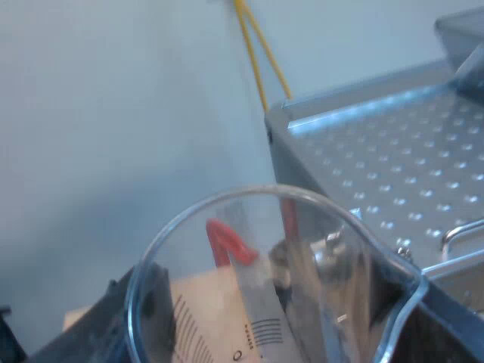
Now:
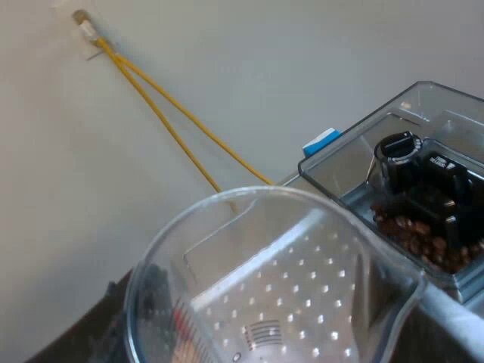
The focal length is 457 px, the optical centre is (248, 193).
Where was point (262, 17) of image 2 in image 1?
[370, 11]
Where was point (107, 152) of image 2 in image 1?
[191, 91]
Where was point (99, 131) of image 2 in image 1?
[191, 69]
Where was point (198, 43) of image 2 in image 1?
[305, 16]
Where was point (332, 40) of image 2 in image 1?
[427, 55]
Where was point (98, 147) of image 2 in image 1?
[185, 83]
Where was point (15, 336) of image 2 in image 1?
[48, 242]
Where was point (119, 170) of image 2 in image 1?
[196, 113]
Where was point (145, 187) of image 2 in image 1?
[212, 138]
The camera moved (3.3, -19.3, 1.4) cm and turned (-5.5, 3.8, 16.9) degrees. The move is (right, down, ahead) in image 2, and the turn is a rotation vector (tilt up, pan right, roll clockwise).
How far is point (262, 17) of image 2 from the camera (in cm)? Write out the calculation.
Same point in image 1: (370, 11)
Lens distortion: small
Without the rotation = (370, 11) rotated by (5.5, -3.8, -16.9) degrees = (277, -64)
Disparity in y = -64 - 17 = -81 px
Pixels from centre = -64 - 193 = -257 px
Depth = (focal length × move down - pixels from centre × move ahead) / disparity = (457 × (-19.3) - (-257) × 1.4) / (-81) = (-8820.1 - (-359.8)) / (-81) = -8460.3 / (-81) = 104.4 cm
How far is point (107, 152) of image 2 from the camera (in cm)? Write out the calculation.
Same point in image 1: (191, 91)
Lens distortion: small
Without the rotation = (191, 91) rotated by (5.5, -3.8, -16.9) degrees = (124, 69)
Disparity in y = 69 - 152 = -83 px
Pixels from centre = 69 - 193 = -124 px
Depth = (focal length × move down - pixels from centre × move ahead) / disparity = (457 × (-19.3) - (-124) × 1.4) / (-83) = (-8820.1 - (-173.6)) / (-83) = -8646.5 / (-83) = 104.2 cm
